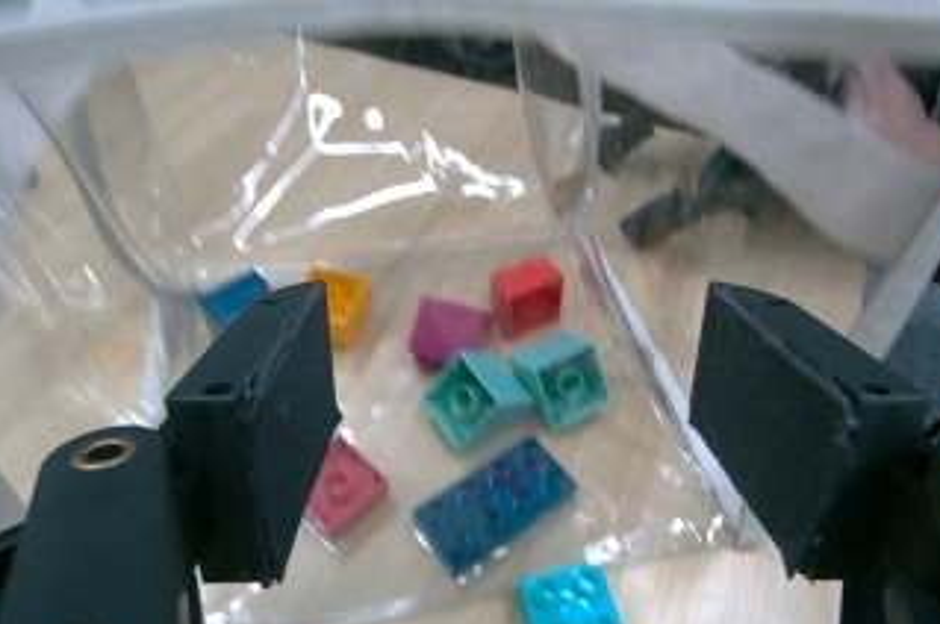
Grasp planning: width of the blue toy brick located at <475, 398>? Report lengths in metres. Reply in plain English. Approximately 0.040m.
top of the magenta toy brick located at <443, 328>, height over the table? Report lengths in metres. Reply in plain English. It reaches 0.026m.
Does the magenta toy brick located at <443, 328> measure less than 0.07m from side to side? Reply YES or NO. YES
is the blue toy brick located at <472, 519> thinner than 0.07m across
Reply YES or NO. YES
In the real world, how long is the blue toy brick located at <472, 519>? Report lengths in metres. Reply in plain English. I make the blue toy brick located at <472, 519> about 0.062m.
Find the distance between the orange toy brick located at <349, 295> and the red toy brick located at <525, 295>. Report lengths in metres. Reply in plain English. ~0.089m
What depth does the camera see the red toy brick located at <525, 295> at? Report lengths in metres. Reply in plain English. Around 0.310m.
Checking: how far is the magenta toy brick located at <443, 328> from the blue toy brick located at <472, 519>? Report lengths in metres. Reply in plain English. Approximately 0.093m.
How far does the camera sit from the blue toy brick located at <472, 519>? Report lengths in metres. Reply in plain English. Roughly 0.259m from the viewpoint.
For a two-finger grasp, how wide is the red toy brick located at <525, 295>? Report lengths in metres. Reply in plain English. Best guess: 0.035m.
